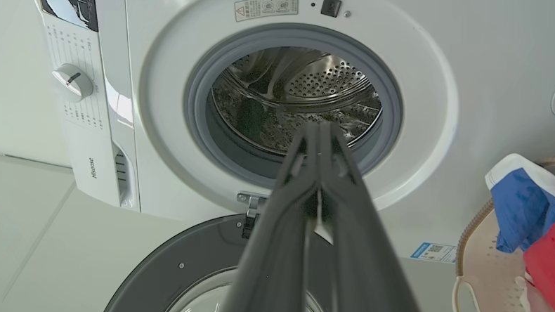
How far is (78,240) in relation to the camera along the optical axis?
1405 mm

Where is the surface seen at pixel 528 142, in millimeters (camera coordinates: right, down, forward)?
(393, -19, 505)

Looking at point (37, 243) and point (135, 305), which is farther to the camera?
point (37, 243)

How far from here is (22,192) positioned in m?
1.515

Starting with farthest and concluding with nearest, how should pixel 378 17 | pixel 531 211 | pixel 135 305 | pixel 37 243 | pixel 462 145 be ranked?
1. pixel 37 243
2. pixel 135 305
3. pixel 462 145
4. pixel 531 211
5. pixel 378 17

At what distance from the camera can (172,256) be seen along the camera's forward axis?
0.624m

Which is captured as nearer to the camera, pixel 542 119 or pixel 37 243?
pixel 542 119

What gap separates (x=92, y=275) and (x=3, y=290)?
10.33 inches

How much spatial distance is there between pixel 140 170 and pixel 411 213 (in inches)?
19.74

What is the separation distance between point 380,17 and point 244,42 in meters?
0.180

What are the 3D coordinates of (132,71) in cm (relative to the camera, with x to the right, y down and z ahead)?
(-19.9, -11.8, 48.7)

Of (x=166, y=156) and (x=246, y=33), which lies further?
(x=166, y=156)

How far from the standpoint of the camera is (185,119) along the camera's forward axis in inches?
22.19

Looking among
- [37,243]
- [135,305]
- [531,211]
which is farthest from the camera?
[37,243]

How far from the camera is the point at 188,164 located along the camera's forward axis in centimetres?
64.4

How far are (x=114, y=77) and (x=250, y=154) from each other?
0.903ft

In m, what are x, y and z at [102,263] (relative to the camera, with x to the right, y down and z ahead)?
(-0.624, 0.379, 1.360)

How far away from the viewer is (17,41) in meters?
1.173

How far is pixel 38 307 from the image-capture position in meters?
1.231

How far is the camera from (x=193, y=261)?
62.4 cm

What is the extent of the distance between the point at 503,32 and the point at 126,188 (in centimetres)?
66.7

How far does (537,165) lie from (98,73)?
61.2 cm

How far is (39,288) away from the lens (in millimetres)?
1272
